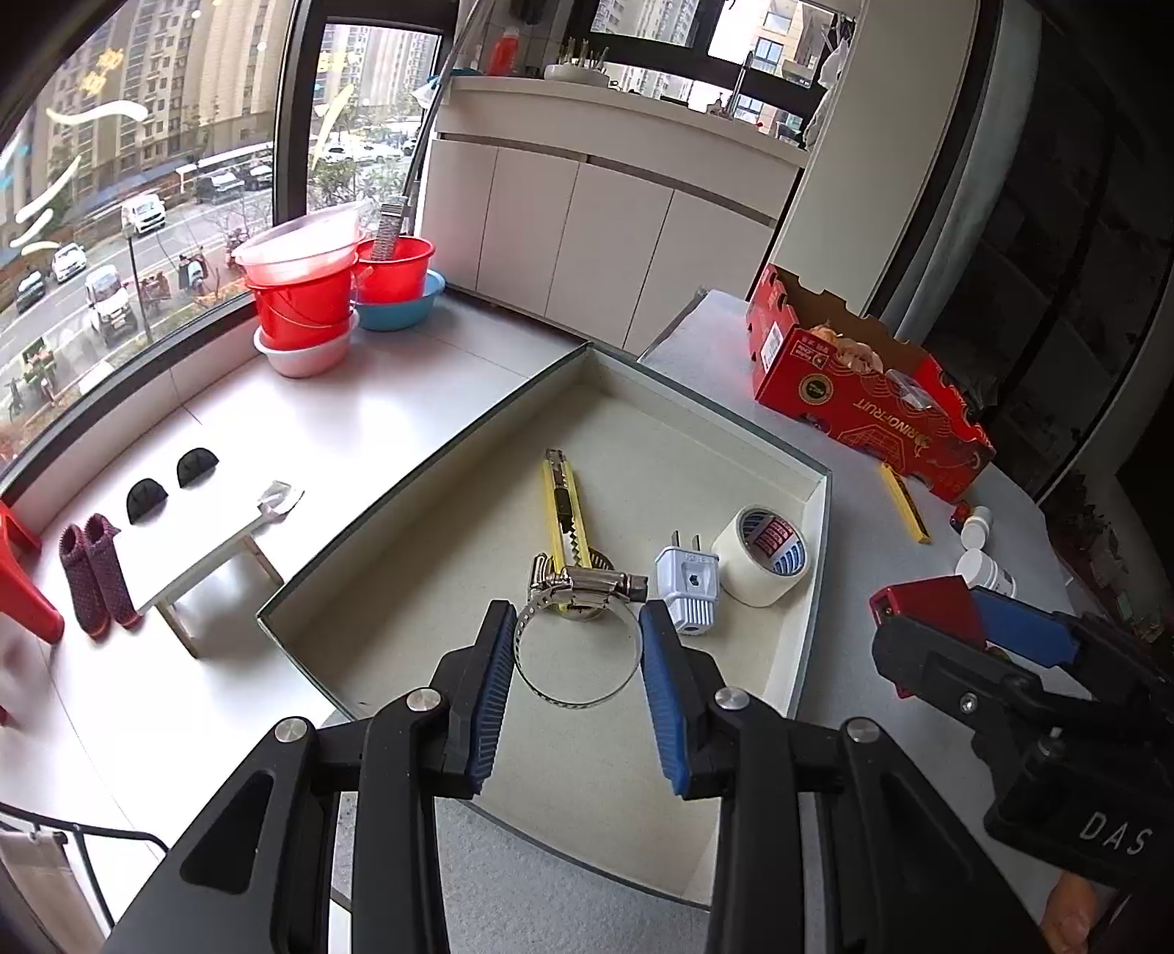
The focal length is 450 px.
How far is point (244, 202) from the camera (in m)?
0.816
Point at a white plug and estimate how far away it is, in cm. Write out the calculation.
Position in the image: (688, 588)
Endpoints: (686, 548), (690, 636)
Span in pixels = sqrt((690 - 686)**2 + (636 - 548)**2) = 88 px
True span ~ 4.4 cm
Distance = focal length * true span / span in pixels = 450 * 4.4 / 88 = 22.5 cm
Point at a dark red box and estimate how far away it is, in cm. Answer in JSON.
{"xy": [927, 609], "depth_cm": 10.7}
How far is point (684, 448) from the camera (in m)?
0.314
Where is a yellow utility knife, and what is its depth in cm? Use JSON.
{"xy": [560, 507], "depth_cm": 22.6}
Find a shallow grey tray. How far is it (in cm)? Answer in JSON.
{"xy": [412, 498], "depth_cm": 20.7}
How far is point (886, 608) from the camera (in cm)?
10.6
